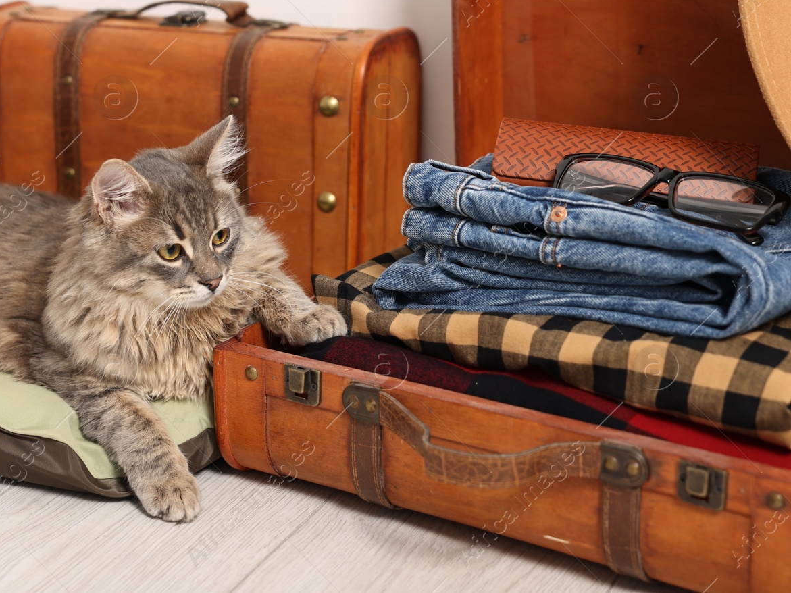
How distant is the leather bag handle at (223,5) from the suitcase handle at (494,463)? Close to 52 centimetres.
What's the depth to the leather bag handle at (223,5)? Roughly 120 centimetres.
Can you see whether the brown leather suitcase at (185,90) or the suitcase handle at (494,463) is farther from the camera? The brown leather suitcase is more distant.
